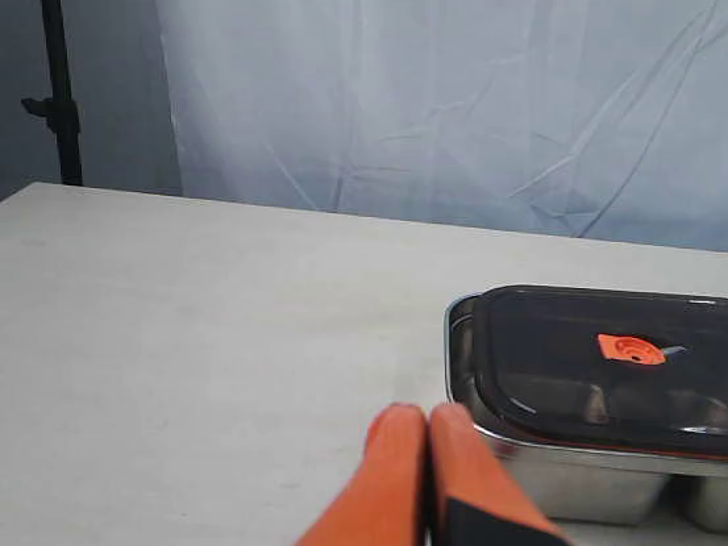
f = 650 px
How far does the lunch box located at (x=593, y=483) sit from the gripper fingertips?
9.9 in.

